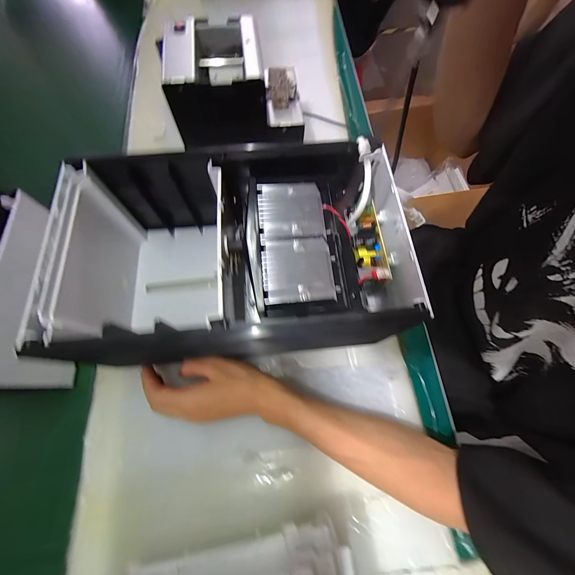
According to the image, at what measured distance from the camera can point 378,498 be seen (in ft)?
0.95

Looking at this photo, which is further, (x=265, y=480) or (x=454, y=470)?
(x=265, y=480)

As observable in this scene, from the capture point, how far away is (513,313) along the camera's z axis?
0.832ft

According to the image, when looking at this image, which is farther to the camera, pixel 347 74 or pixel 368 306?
pixel 347 74

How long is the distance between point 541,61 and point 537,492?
0.34m

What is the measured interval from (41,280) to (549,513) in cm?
44.1

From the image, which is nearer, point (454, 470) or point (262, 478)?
point (454, 470)

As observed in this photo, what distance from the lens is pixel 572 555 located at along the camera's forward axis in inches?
6.78

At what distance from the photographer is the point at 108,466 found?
0.973ft

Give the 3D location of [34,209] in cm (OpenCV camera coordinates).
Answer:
(-28.4, -8.7, 29.8)

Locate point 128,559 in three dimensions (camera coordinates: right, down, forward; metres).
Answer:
(-0.148, 0.253, 0.247)

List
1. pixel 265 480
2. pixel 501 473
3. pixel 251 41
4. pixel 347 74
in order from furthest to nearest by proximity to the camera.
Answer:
pixel 347 74 > pixel 251 41 > pixel 265 480 > pixel 501 473

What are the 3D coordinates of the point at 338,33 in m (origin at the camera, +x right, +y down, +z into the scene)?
(0.113, -0.566, 0.591)

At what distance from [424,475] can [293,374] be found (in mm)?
162

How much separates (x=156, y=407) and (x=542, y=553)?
33.2 centimetres

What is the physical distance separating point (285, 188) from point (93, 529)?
1.310ft

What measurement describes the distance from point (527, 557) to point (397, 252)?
25.7 centimetres

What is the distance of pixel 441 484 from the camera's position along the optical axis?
24.5cm

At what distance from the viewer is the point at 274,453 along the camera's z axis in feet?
1.00

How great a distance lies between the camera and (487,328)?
0.946ft

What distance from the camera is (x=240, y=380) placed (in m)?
0.28

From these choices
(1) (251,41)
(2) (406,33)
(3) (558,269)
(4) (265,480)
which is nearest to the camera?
(3) (558,269)

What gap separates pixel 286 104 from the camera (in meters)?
0.40
